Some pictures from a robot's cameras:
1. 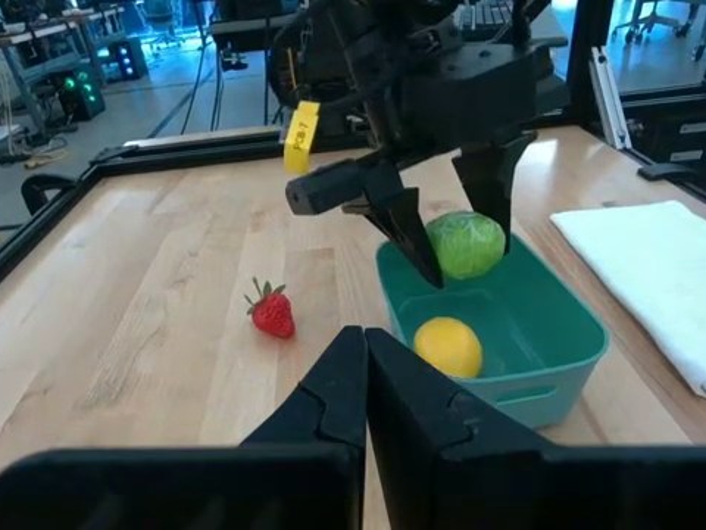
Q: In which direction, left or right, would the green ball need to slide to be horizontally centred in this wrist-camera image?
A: left
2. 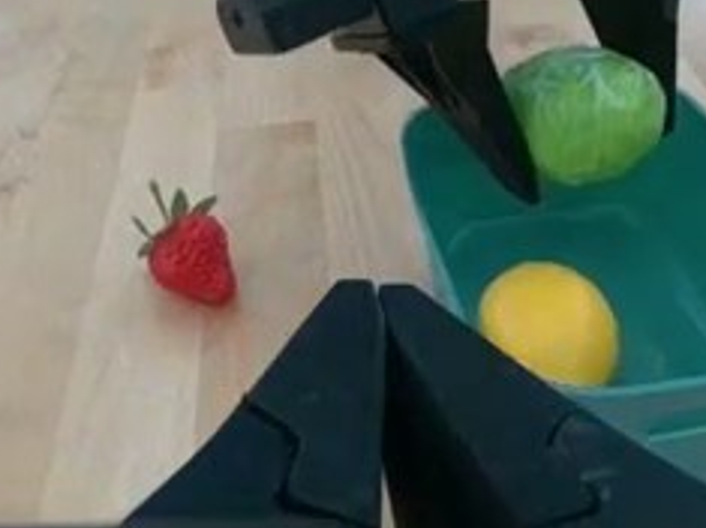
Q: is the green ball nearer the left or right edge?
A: right
